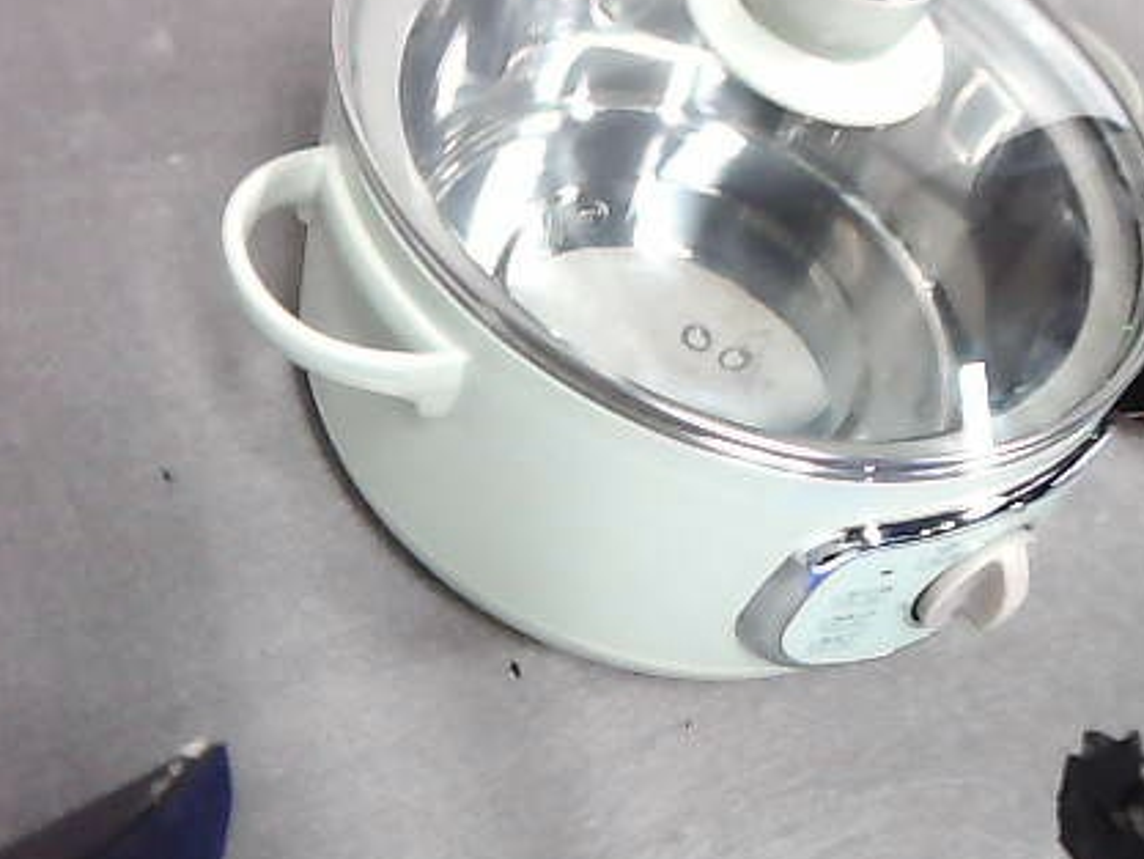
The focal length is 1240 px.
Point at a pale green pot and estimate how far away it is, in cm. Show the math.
Location: (555, 500)
Edge pixels: (333, 36), (1068, 485)
Span in the image = √((1068 - 333)² + (485 - 36)²) = 861 px
Physical span ≈ 21.6 cm
Depth = focal length · physical span / span in the image = 1240 · 21.6 / 861 = 31.1 cm
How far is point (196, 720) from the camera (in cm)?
35.4
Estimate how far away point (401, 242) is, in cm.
28.9
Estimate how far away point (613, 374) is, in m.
0.279
